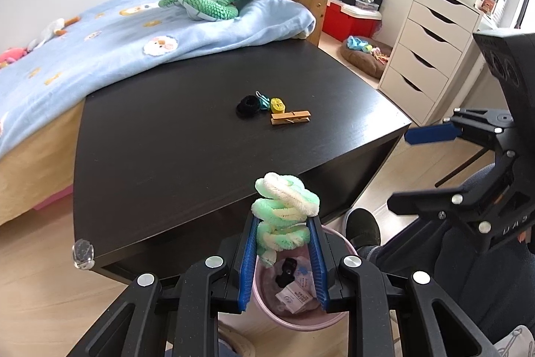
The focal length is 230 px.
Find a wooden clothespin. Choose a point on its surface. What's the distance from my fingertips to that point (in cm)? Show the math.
Where the fingertips would meet: at (281, 222), depth: about 13.1 cm
Wooden clothespin: at (295, 116), depth: about 34.3 cm
Forward = object depth - fingertip depth = 34.3 - 13.1 = 21.2 cm
Right of the fingertips: about 2.1 cm
Down from the fingertips: about -10.5 cm
Total distance = sqrt(forward^2 + right^2 + down^2) = sqrt(21.2^2 + 2.1^2 + (-10.5)^2) = 23.8 cm
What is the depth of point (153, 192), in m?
0.251
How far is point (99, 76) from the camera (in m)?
0.360
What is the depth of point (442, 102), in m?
0.880
